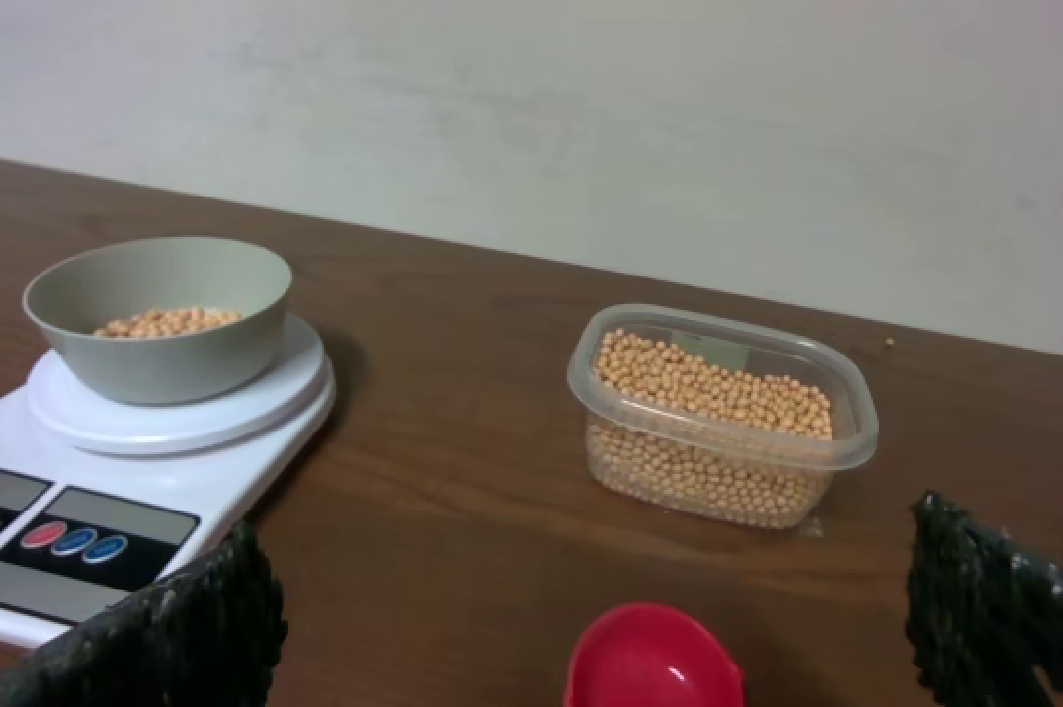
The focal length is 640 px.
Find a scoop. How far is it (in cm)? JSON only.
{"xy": [649, 664], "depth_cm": 25.3}
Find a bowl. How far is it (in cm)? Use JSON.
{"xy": [166, 273], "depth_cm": 37.0}
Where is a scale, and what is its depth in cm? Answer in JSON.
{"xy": [103, 486], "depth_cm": 28.7}
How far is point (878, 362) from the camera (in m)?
0.533
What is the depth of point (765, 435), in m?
0.298
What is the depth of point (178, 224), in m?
0.596
